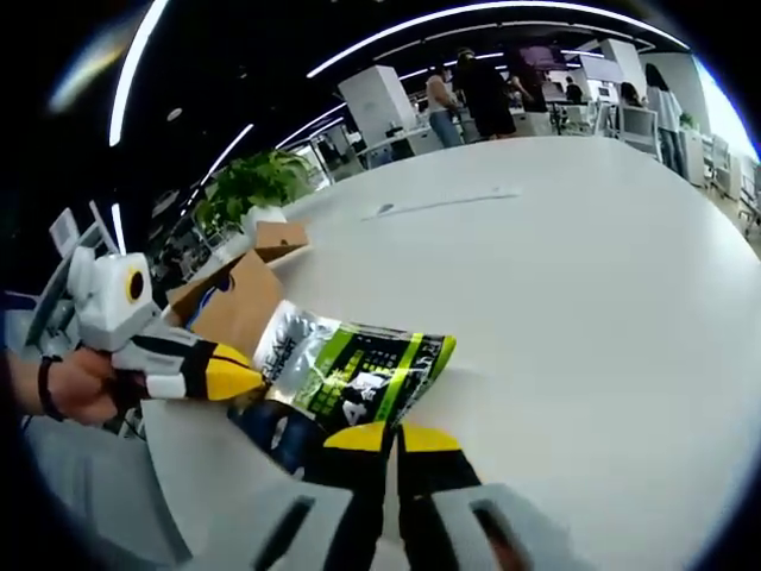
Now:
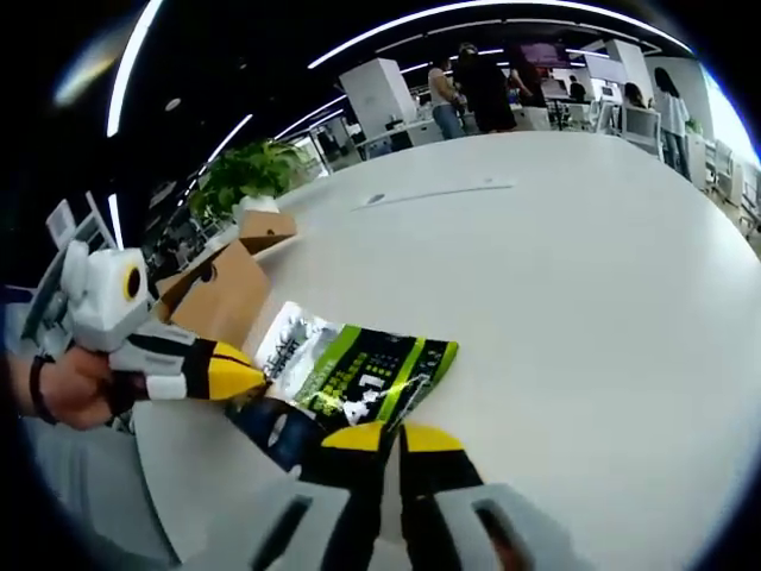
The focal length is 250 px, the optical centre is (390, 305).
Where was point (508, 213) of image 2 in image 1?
[514, 221]
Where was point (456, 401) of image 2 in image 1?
[477, 397]
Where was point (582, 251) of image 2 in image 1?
[585, 256]
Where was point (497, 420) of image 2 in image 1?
[515, 412]
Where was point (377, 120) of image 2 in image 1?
[377, 128]
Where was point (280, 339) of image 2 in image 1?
moved
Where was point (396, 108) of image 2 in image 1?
[395, 115]
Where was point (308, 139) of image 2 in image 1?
[309, 148]
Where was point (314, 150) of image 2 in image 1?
[315, 159]
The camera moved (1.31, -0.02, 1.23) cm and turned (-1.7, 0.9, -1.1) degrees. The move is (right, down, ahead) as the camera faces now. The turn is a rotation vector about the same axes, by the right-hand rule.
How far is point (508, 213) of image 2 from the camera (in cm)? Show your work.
Same point in image 1: (514, 221)
Lens distortion: too large to triangulate
Estimated depth ~ 24.7 cm
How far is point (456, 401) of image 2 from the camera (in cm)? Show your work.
Same point in image 1: (477, 397)
Lens distortion: too large to triangulate
Estimated depth ~ 12.6 cm
